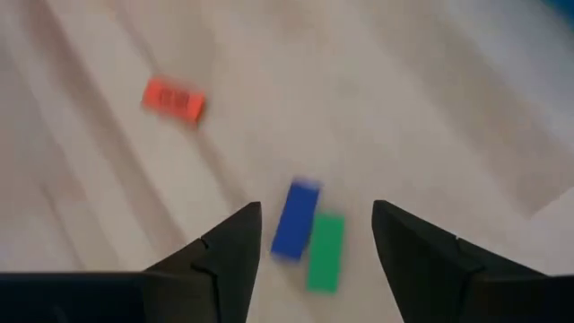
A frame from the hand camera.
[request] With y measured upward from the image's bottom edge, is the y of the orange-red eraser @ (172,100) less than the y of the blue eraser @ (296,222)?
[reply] no
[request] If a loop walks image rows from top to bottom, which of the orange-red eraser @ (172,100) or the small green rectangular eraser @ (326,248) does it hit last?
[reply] the small green rectangular eraser
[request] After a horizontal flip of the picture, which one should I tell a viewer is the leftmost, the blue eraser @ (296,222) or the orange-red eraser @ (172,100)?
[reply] the blue eraser
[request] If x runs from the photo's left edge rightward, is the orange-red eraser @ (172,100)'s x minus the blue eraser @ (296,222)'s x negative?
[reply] yes
